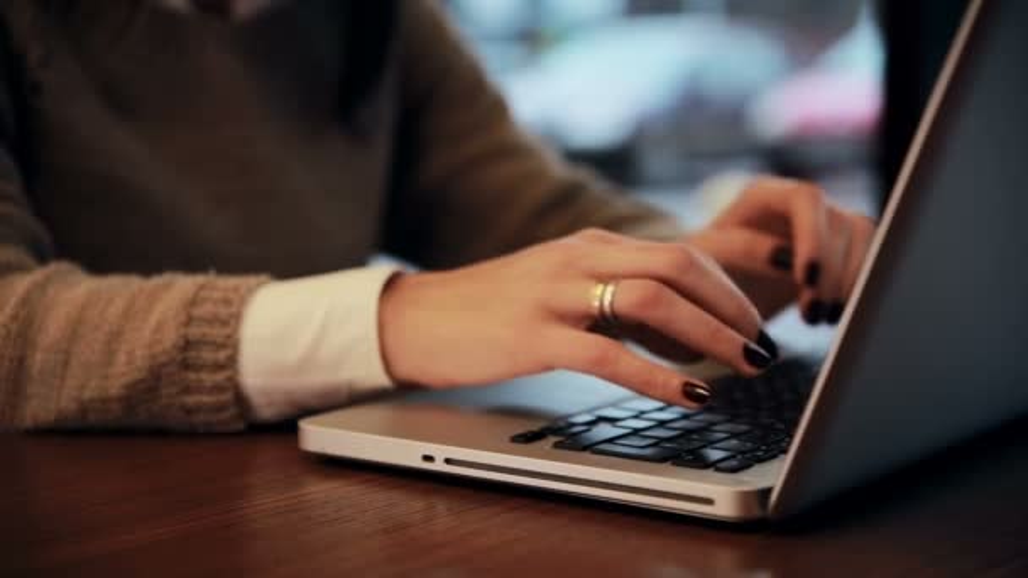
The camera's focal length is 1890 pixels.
- Does the white sleeve at pixel (311, 343) measure less than 30 millimetres from side to side?
- No
- The white sleeve at pixel (311, 343) is how far from the sweater cuff at pixel (213, 355)? Roughly is fine.
- 46 millimetres
